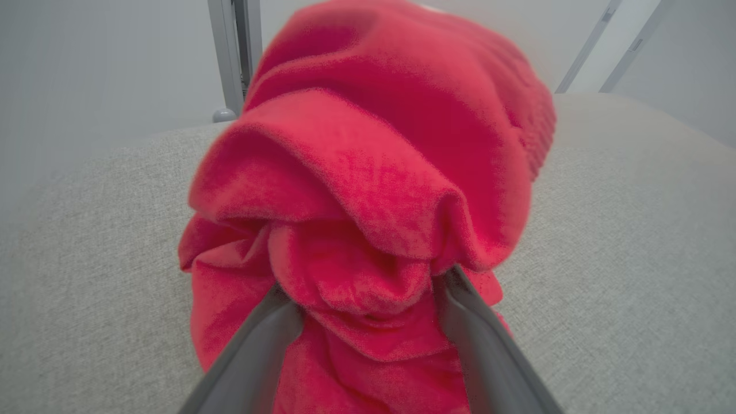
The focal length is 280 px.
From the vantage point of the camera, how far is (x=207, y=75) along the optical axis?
0.484 meters

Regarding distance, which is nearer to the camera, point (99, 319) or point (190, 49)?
point (99, 319)

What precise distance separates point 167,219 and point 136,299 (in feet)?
0.149

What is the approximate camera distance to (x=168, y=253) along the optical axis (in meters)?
0.139

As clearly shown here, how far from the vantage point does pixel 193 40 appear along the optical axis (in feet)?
1.435

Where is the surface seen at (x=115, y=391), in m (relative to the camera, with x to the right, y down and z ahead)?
(-0.090, 0.068, 0.100)

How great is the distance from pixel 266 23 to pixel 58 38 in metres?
0.280

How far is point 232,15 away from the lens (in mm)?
440

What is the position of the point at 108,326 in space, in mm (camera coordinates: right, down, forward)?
(-106, 50, 115)

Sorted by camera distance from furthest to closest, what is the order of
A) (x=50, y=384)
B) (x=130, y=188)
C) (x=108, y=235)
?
(x=130, y=188)
(x=108, y=235)
(x=50, y=384)

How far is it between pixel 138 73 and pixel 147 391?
1.649 feet

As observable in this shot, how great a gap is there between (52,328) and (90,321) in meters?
0.017

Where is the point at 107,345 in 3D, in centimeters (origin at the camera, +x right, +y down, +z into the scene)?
(-10.2, 5.6, 11.0)

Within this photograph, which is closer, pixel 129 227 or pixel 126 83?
pixel 129 227

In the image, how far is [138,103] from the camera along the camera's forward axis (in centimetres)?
45.7

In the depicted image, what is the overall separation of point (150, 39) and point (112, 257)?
426 millimetres

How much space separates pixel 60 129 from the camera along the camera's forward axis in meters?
0.419

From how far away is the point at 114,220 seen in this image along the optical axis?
15.2cm

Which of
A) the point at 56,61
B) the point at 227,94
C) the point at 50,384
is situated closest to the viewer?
the point at 50,384

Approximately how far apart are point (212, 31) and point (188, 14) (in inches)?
1.51

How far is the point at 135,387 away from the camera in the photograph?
0.102 metres

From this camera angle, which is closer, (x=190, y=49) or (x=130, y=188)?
(x=130, y=188)

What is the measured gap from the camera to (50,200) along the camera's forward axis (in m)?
0.161
